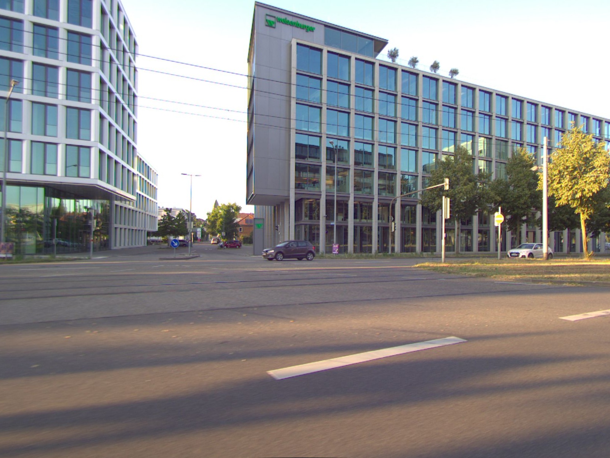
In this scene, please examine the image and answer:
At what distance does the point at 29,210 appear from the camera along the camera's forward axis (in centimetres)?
3528

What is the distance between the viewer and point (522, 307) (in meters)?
7.62

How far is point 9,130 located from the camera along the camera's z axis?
32792 mm

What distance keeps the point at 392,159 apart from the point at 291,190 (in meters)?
16.2

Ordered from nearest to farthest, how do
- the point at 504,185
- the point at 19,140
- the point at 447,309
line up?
the point at 447,309 → the point at 19,140 → the point at 504,185

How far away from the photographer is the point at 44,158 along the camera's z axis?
34.3 m

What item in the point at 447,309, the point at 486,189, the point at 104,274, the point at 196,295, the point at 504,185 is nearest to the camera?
the point at 447,309

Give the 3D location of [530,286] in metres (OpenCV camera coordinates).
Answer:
(6.43, 1.58, 10.70)

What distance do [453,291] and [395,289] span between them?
4.98 feet

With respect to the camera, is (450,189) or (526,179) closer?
(450,189)

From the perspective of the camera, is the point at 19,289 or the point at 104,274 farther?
the point at 104,274

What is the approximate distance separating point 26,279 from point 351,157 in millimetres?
41215

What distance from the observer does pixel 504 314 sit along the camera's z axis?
687cm

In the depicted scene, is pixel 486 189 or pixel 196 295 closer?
pixel 196 295

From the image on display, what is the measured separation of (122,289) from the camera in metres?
8.85

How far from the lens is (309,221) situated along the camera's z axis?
156 ft

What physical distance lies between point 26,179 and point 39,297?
33315 mm

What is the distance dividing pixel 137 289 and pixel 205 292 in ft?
5.91

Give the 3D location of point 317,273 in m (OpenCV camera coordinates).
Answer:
(0.42, 1.48, 13.05)

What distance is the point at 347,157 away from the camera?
4832 centimetres

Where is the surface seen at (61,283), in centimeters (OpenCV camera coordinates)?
(-641, 137, 986)

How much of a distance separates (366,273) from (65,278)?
960 cm

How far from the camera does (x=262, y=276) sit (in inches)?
472
